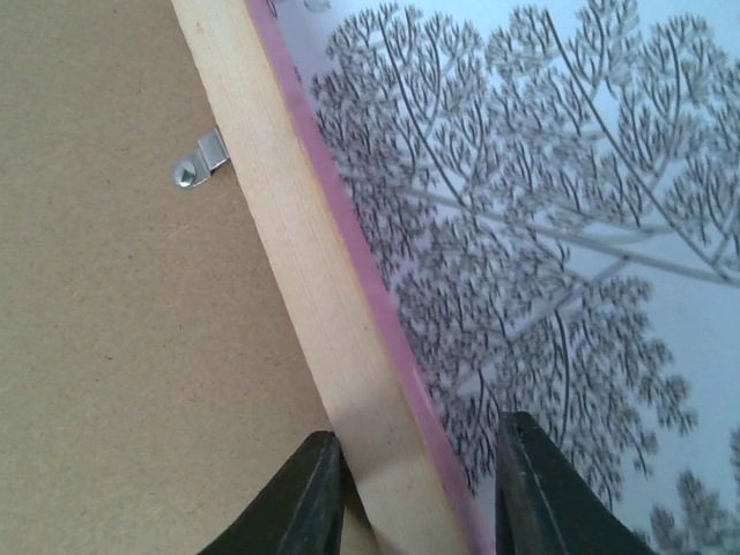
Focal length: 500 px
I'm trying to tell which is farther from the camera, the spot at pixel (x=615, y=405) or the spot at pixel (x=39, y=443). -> The spot at pixel (x=39, y=443)
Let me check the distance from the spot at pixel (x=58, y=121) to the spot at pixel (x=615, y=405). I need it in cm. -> ~14.5 centimeters
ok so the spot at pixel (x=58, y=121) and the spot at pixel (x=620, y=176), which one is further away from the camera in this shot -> The spot at pixel (x=58, y=121)
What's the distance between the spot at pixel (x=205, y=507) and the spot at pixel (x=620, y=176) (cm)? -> ~11.3 centimeters
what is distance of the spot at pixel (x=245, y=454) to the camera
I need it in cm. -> ~10.9 centimeters
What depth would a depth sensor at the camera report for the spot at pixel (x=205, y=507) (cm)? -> ~11.0 centimeters
